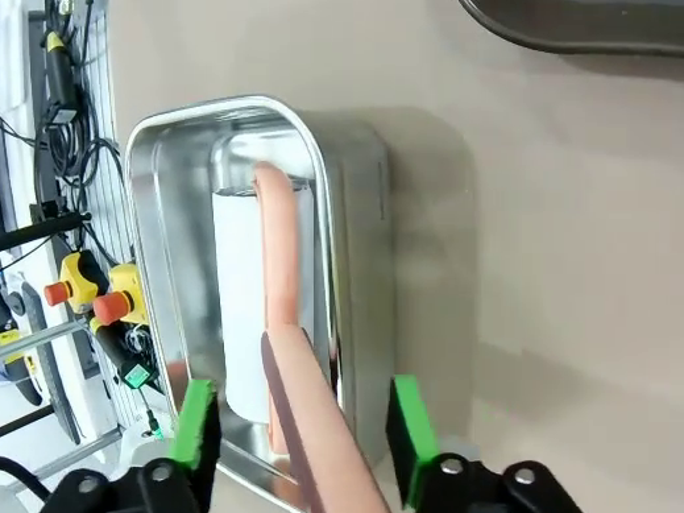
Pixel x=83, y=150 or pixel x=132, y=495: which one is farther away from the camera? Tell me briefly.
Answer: For pixel x=83, y=150 versus pixel x=132, y=495, the deeper object is pixel x=83, y=150.
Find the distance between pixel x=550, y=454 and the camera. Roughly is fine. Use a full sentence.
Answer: From the look of it, pixel x=550, y=454 is 0.18 m from the camera.
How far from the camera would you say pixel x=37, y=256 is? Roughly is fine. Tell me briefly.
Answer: Looking through the camera, pixel x=37, y=256 is about 0.85 m away.
